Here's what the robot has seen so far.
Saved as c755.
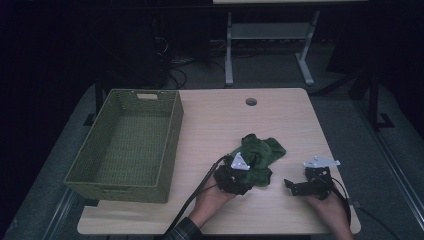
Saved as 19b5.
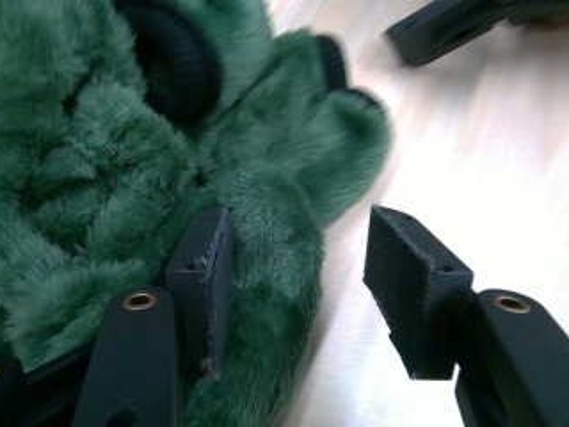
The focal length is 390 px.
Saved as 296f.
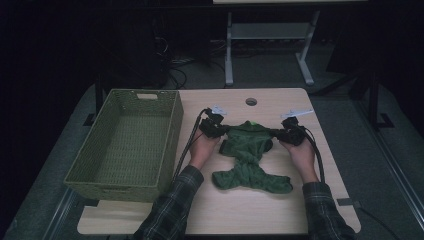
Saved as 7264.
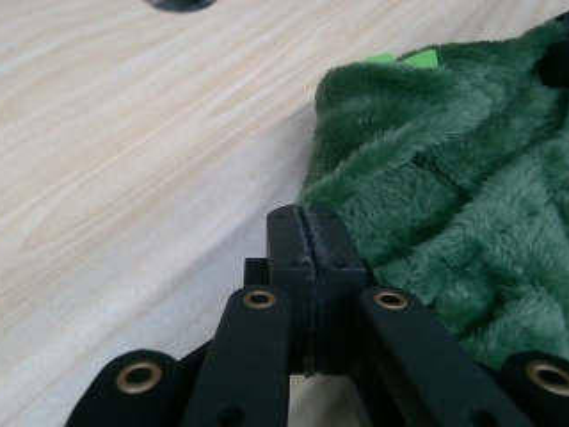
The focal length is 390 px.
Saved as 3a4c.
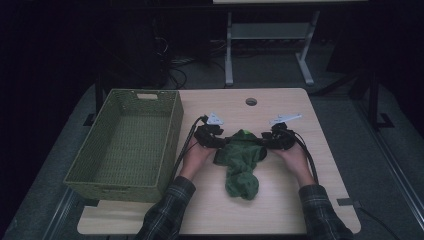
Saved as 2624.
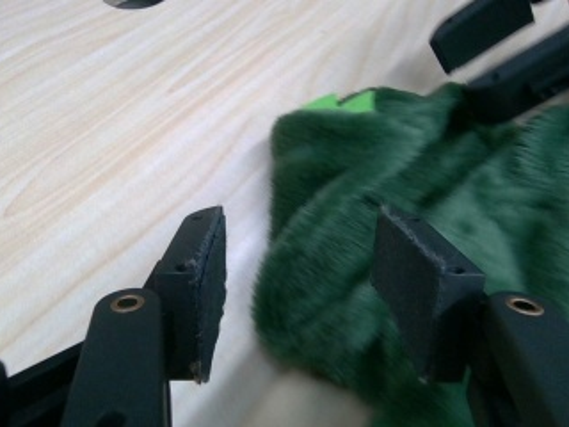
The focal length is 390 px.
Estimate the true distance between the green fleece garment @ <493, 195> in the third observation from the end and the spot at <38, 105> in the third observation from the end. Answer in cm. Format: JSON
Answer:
{"answer_cm": 19.8}
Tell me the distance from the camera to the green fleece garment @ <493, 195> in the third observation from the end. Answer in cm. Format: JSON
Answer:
{"answer_cm": 12.2}
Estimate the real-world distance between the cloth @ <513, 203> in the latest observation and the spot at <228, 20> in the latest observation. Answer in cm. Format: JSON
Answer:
{"answer_cm": 19.9}
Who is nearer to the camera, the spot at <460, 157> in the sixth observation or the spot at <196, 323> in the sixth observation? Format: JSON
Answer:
{"answer": "spot at <196, 323> in the sixth observation"}
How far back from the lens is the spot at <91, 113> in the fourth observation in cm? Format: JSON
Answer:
{"answer_cm": 18.1}
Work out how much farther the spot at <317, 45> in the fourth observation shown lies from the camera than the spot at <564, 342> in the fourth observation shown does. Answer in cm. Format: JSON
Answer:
{"answer_cm": 12.7}
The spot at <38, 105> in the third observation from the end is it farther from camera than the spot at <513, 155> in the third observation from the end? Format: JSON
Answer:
{"answer": true}
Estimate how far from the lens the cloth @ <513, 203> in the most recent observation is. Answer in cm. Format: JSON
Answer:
{"answer_cm": 13.9}
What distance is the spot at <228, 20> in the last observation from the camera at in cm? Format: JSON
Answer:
{"answer_cm": 24.5}
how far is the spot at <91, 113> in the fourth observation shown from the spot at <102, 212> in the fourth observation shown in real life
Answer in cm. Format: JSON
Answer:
{"answer_cm": 5.8}
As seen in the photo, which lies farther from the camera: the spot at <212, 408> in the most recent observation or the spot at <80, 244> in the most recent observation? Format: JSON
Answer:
{"answer": "spot at <80, 244> in the most recent observation"}
